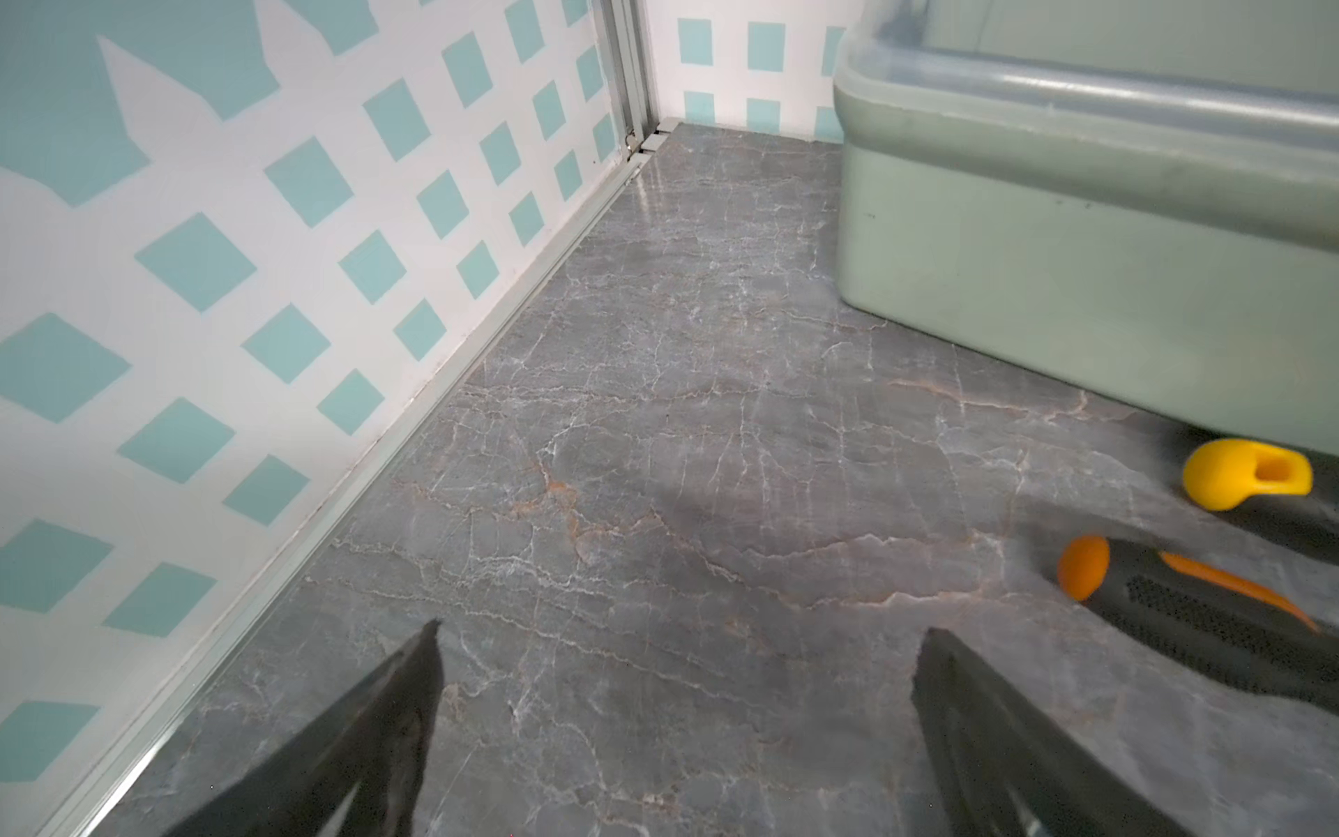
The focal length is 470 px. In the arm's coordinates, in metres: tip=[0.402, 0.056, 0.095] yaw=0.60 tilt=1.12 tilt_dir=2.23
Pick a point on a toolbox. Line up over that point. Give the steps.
Toolbox: at (1086, 291)
Spot straight below the gripper: (705, 717)
Error right in the image ≈ 0.147 m
Error up in the image ≈ 0.115 m
Image right, in the arm's axes = (cos(yaw), sin(yaw)) = (cos(0.60), sin(0.60)) = (0.825, 0.565)
Image up, in the arm's axes = (-sin(yaw), cos(yaw)) = (-0.565, 0.825)
Move = error right × image right + error up × image up = 0.147 × (0.825, 0.565) + 0.115 × (-0.565, 0.825) = (0.056, 0.178) m
Target = tip + move = (0.402, 0.056) + (0.056, 0.178) = (0.458, 0.234) m
Distance to move = √(0.056² + 0.178²) = 0.187 m
Lined up before the move (within 0.02 m)? 0.187 ≥ 0.02, so no
